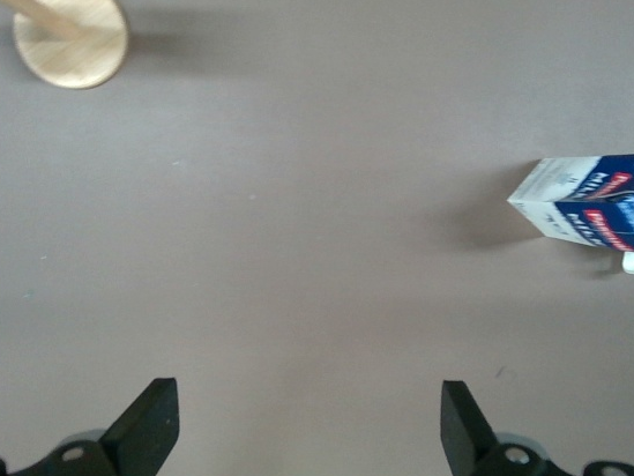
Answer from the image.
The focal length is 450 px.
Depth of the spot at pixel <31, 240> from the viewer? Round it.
Its depth is about 57 cm.
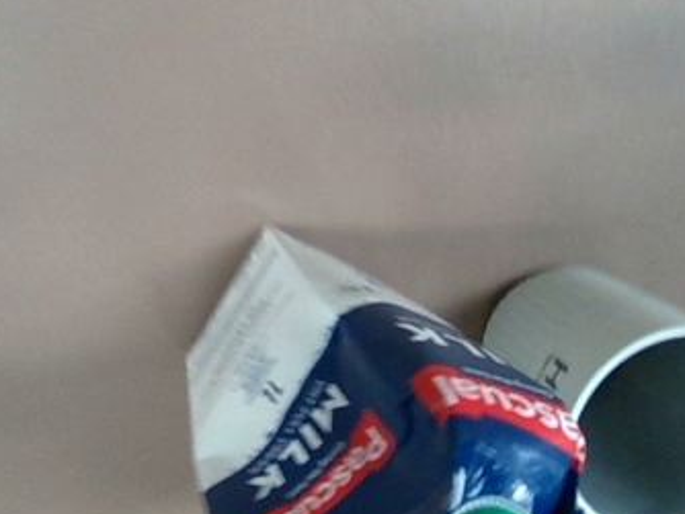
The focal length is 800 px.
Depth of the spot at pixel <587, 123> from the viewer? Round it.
Its depth is about 35 cm.
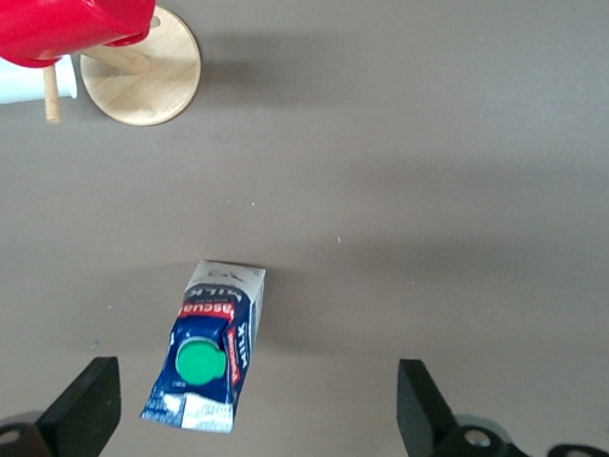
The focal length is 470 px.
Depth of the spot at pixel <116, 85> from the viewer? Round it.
Its depth is about 48 cm.
